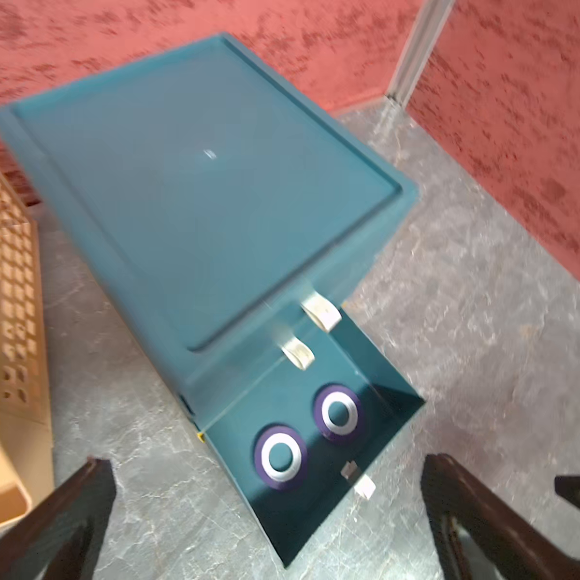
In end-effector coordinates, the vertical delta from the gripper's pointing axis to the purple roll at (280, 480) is 216 millimeters down.
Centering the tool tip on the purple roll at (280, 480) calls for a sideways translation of 12 millimeters to the right.
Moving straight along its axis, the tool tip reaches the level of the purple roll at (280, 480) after 144 millimeters.
